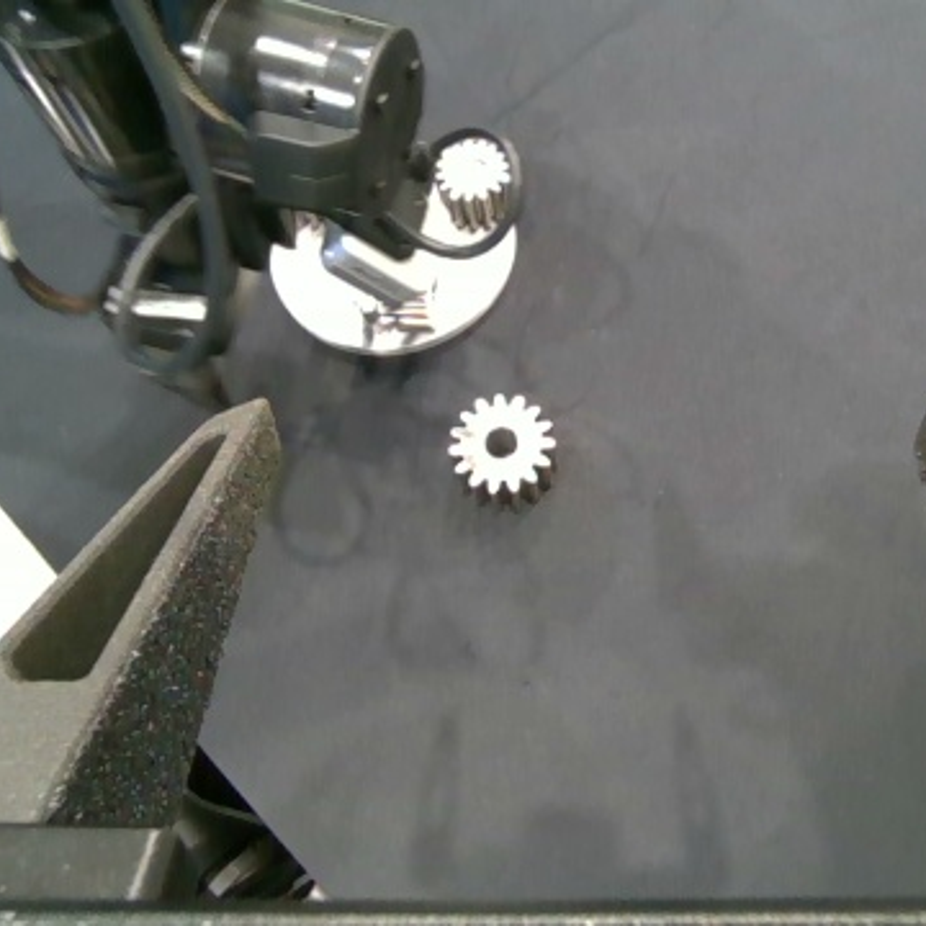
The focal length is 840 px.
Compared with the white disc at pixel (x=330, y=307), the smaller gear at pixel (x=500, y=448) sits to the right in the photo.
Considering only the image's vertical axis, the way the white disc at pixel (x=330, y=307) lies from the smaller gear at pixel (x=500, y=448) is up.
